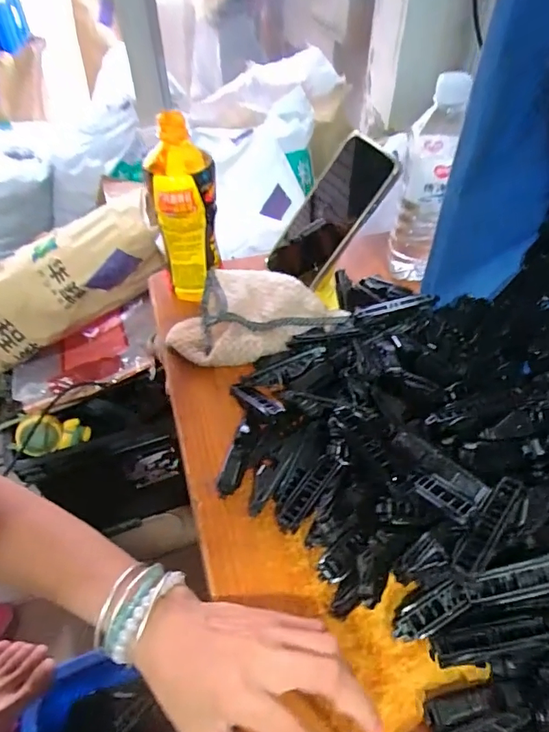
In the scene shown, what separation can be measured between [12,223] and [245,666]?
1.23 metres

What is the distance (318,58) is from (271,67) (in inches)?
8.30

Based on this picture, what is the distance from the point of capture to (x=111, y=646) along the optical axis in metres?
0.29

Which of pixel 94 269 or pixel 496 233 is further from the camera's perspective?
pixel 94 269

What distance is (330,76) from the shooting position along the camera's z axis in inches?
49.20

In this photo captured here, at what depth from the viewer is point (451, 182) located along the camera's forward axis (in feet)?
1.42

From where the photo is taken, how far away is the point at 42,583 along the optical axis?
1.041ft

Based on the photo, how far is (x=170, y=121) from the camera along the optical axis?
1.425 ft

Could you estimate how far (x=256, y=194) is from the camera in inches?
39.55

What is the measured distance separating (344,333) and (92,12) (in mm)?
2080

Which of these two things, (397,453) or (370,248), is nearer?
(397,453)

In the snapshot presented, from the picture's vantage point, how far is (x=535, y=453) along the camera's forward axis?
334mm

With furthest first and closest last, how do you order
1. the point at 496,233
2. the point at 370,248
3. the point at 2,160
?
the point at 2,160 → the point at 370,248 → the point at 496,233

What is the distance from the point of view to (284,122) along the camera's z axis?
3.502 feet

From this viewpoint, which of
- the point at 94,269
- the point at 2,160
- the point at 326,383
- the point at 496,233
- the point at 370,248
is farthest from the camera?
the point at 2,160

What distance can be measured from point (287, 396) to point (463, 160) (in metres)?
0.26

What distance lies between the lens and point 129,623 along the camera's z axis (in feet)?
0.95

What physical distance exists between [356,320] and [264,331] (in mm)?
93

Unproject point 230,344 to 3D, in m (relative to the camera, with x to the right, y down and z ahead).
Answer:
(-0.044, -0.022, 0.466)

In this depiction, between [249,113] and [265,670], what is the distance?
1240 millimetres

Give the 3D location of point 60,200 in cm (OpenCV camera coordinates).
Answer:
(-54.8, -42.3, 119.9)

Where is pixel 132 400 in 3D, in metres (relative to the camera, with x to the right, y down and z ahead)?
(-0.249, 0.060, 0.824)
